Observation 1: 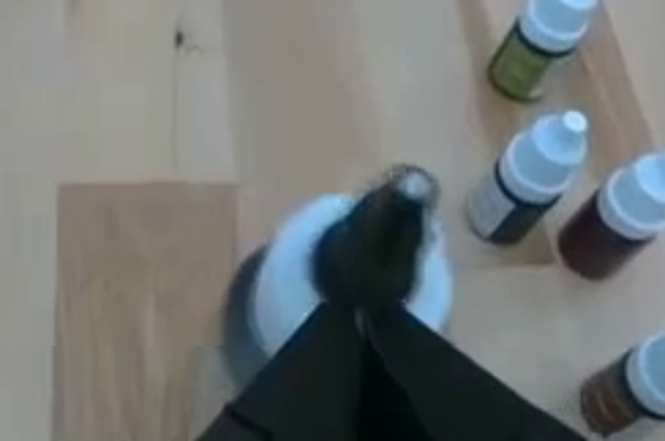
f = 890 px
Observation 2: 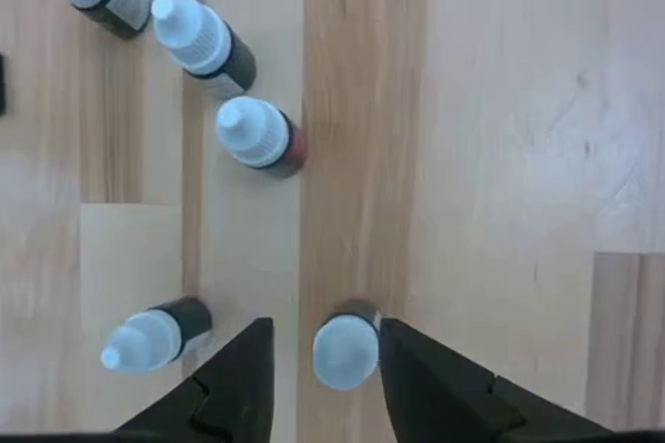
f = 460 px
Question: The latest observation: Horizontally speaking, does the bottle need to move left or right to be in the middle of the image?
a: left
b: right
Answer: b

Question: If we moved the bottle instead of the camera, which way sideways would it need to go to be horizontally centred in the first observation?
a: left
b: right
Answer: a

